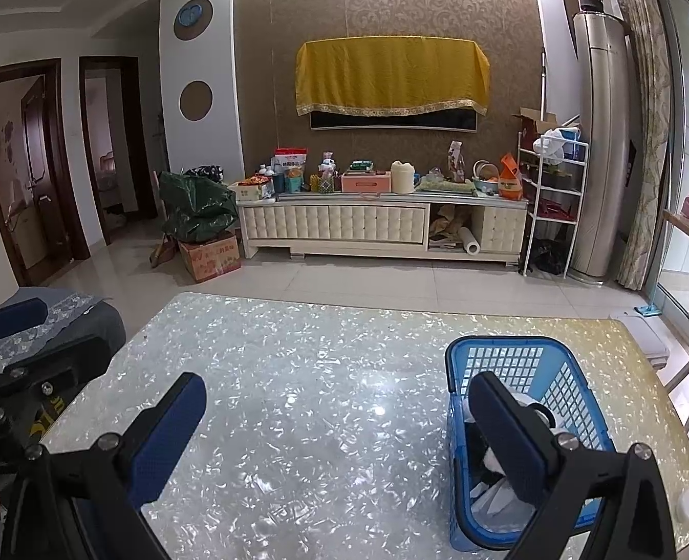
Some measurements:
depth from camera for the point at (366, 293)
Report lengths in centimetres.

Maybe 148.6 centimetres.

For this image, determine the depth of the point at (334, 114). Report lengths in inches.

About 65.9 inches.

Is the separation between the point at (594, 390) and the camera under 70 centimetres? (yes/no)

Yes.

